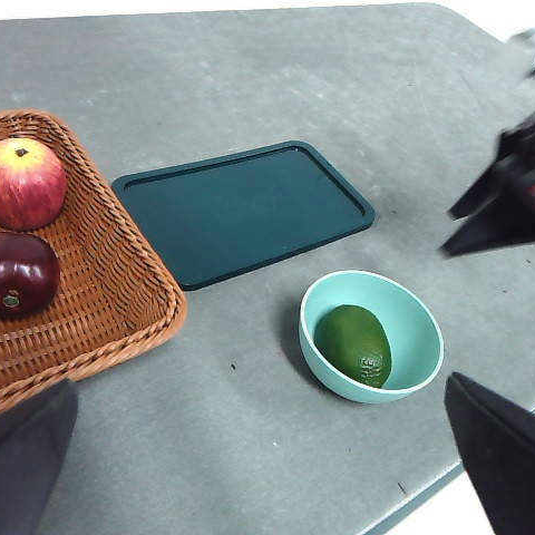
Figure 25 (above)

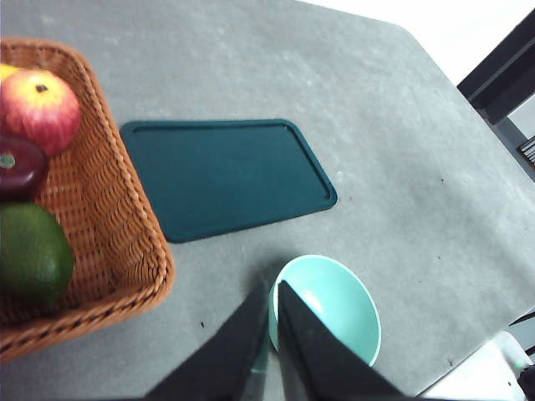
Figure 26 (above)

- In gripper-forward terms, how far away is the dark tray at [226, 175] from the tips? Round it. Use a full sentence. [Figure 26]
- The fingertips would draw level with the dark tray at [226, 175] after a forward move of 14 inches.
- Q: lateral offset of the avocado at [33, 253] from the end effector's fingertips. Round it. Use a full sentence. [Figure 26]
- To line the gripper up with the avocado at [33, 253], it needs to move 7 inches left.
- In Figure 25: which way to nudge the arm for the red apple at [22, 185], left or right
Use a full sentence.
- To line up with the red apple at [22, 185], the gripper must shift left.
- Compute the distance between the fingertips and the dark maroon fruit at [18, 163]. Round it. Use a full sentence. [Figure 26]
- The gap from the gripper tips to the dark maroon fruit at [18, 163] is around 10 inches.
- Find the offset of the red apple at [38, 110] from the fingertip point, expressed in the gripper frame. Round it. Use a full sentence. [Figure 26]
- In gripper coordinates, the offset from the fingertips to the red apple at [38, 110] is 8 inches left, 1 inch up and 9 inches forward.
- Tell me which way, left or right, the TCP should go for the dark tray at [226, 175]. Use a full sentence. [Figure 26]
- The dark tray at [226, 175] is positioned to the gripper's left.
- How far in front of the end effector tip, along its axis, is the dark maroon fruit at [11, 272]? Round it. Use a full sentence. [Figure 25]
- Only counting the approach direction, the dark maroon fruit at [11, 272] is forward of the fingertip plane by 9 inches.
